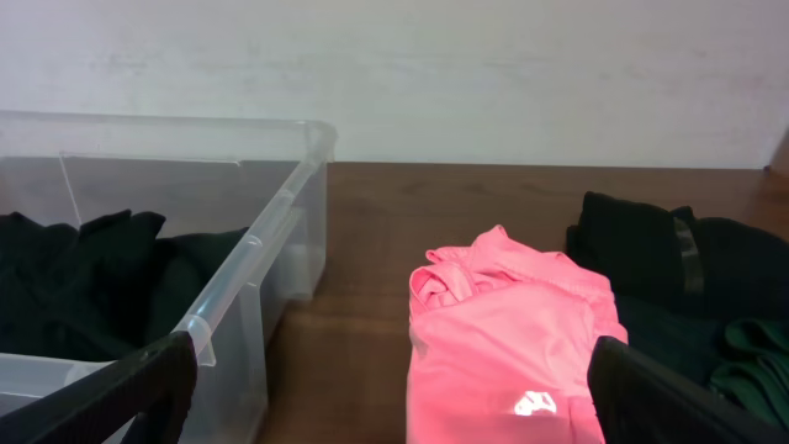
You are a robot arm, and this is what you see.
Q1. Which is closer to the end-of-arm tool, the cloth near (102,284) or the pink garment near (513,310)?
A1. pink garment

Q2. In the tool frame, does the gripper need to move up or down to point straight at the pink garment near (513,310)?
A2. down

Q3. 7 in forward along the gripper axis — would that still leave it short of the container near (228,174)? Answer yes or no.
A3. yes

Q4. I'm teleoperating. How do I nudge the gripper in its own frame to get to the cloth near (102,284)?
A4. left 7.5 in, then down 3.0 in, then forward 5.8 in

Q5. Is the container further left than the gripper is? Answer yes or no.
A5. yes

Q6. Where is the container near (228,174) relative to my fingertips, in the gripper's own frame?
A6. left 6.1 in, then down 1.8 in, then forward 11.4 in

